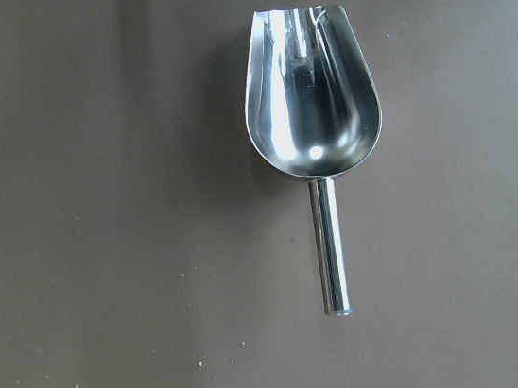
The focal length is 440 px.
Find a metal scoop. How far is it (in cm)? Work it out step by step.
Pixel: (313, 104)
Edges: (302, 8), (333, 314)
Span in the image = √((333 − 302)² + (314 − 8)²) = 308 px
True span ≈ 23.3 cm
Distance from the camera = focal length × true span / span in the image = 440 × 23.3 / 308 = 33.3 cm
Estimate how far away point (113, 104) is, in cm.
34.7
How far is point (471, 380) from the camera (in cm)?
34.8
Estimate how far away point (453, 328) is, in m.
0.349
